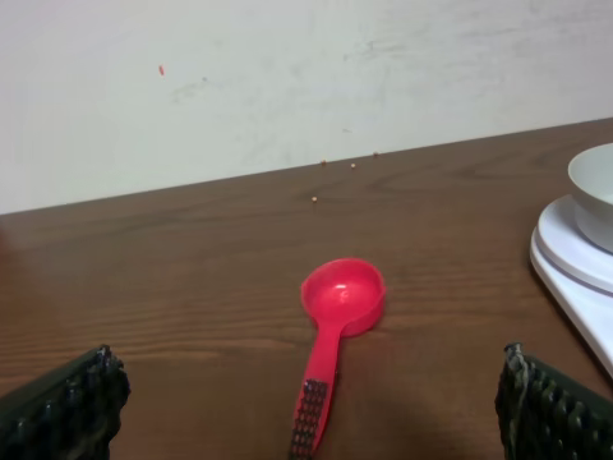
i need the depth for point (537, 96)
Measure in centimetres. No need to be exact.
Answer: roughly 56 centimetres
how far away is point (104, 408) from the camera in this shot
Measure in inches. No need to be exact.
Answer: roughly 4 inches
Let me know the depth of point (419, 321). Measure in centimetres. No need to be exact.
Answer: roughly 32 centimetres
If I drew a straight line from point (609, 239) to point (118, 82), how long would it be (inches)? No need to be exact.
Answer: roughly 23 inches
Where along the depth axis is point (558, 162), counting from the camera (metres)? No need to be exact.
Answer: roughly 0.49 metres
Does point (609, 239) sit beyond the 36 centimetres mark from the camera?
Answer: no
